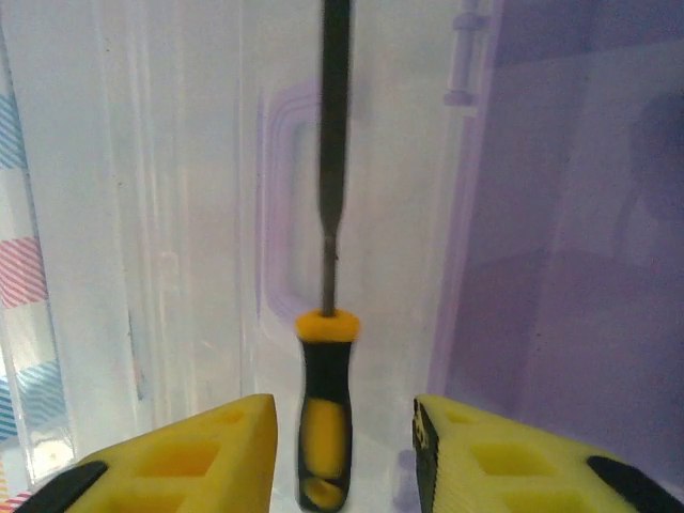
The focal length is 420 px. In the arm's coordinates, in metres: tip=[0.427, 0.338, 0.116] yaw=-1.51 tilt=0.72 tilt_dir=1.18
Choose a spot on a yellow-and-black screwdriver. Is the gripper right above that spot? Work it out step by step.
Yellow-and-black screwdriver: pixel (323, 429)
Where the gripper would land: (493, 311)
Offset right in the image ≈ -0.019 m
Offset up in the image ≈ -0.017 m
Image right, in the arm's axes = (cos(yaw), sin(yaw)) = (cos(-1.51), sin(-1.51)) = (0.061, -0.998)
Image up, in the arm's axes = (-sin(yaw), cos(yaw)) = (0.998, 0.061)
Move = offset right × image right + offset up × image up = -0.019 × (0.061, -0.998) + (-0.017) × (0.998, 0.061) = (-0.018, 0.018) m
Goal = tip + move = (0.427, 0.338) + (-0.018, 0.018) = (0.409, 0.356) m
Distance to move = √((-0.018)² + 0.018²) = 0.025 m
Lined up (within 0.02 m)? 0.025 ≥ 0.02, so no
